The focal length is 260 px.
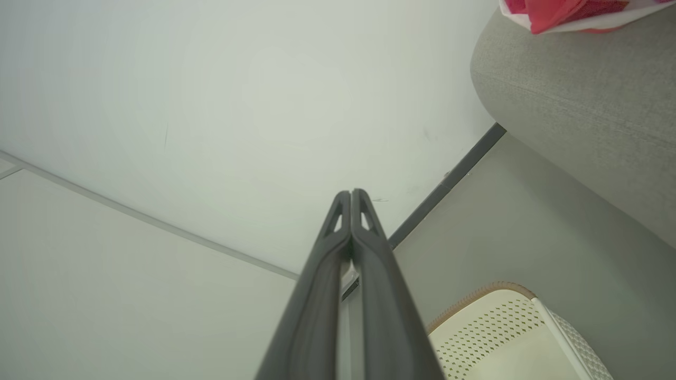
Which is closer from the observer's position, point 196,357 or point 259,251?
point 196,357

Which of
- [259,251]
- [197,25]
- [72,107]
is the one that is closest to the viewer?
[197,25]

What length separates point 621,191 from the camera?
0.26 meters

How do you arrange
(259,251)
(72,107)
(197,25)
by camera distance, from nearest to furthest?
(197,25) → (72,107) → (259,251)

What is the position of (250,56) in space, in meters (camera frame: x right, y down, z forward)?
(-0.229, -0.404, 0.677)

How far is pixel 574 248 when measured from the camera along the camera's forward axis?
508 mm

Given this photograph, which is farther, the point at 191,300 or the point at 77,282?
the point at 191,300

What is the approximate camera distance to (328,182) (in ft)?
3.00

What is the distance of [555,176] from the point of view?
1.973 feet

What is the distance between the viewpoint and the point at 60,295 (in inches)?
26.53

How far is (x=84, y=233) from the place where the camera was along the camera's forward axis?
820mm

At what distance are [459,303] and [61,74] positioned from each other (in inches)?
45.56

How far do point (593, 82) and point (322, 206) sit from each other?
80.3cm

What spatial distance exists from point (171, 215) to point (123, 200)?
165 mm

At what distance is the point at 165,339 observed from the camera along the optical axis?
0.75 m

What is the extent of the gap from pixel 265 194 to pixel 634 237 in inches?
36.92

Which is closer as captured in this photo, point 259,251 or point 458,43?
point 458,43

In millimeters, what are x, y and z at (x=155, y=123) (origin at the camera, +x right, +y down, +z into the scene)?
(-550, -262, 777)

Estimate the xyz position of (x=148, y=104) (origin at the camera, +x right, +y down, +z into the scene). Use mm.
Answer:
(-547, -307, 742)

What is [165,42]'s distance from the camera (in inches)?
25.66

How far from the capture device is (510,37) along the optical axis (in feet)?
1.12

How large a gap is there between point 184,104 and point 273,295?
757mm

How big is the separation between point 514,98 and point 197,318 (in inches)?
39.36
